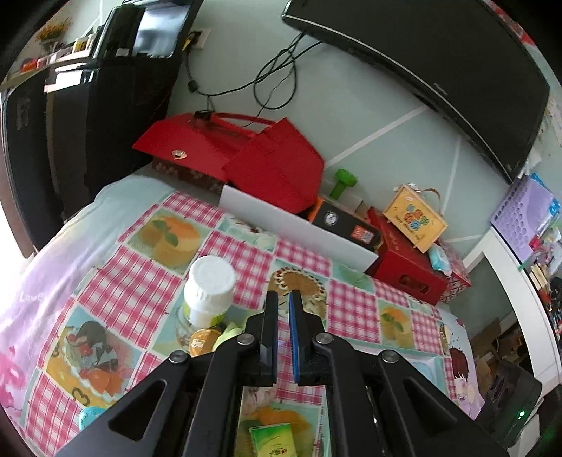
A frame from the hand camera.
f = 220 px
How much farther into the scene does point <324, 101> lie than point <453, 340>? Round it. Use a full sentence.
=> The extra depth of point <324, 101> over point <453, 340> is 14 cm.
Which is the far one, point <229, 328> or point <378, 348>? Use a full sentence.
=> For point <229, 328> versus point <378, 348>, the deeper object is point <378, 348>.
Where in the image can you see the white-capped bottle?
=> <209, 291>
